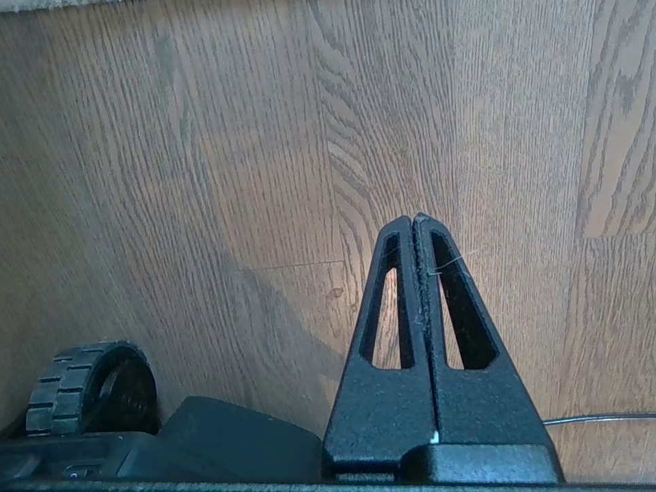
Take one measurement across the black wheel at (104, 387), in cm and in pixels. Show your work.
Physical size ≈ 12.5 cm
Edges: (33, 390), (155, 386)
Apparent size = √((155 − 33)² + (390 − 386)²) = 122 px
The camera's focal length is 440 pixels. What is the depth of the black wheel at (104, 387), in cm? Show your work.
Depth = focal length × physical size ÷ apparent size = 440 × 12.5 ÷ 122 = 45.1 cm
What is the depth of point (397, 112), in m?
0.42
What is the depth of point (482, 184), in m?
0.44
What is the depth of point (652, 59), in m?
0.40
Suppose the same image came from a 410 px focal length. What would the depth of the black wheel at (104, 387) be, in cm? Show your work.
Depth = focal length × physical size ÷ apparent size = 410 × 12.5 ÷ 122 = 42.0 cm
